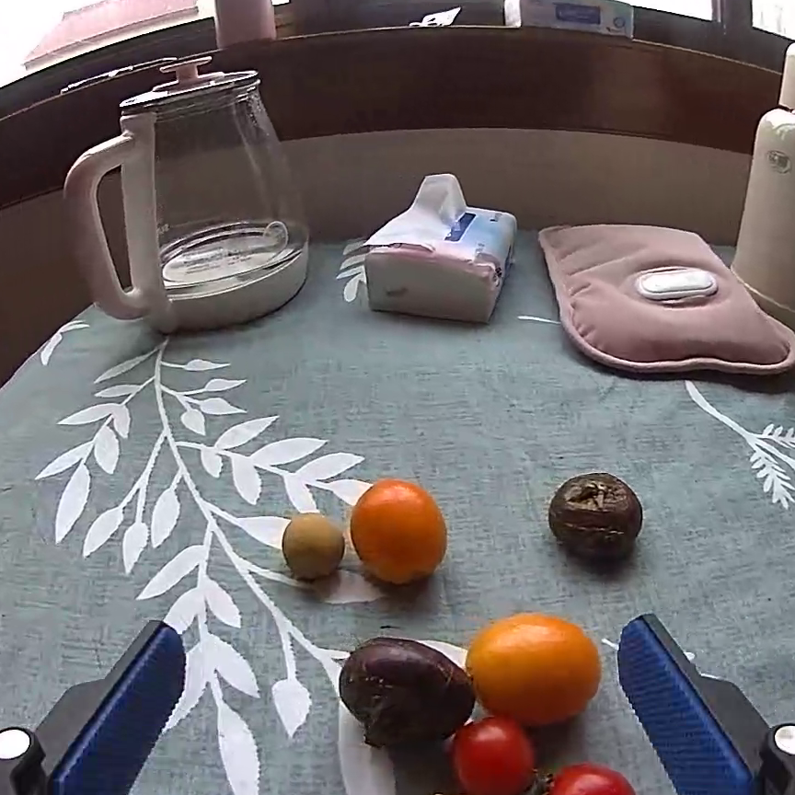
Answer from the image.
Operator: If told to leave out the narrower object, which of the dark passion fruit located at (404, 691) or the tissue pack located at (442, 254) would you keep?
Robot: the tissue pack
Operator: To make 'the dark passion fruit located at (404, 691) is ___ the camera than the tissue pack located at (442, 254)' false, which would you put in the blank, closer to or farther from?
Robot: farther from
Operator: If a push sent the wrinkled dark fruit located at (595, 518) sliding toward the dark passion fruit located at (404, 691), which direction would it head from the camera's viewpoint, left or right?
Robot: left
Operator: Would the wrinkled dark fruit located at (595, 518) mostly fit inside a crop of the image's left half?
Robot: no
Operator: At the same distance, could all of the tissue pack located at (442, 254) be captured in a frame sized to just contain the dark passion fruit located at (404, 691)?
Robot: no
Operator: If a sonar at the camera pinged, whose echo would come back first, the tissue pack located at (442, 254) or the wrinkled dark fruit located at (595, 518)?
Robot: the wrinkled dark fruit
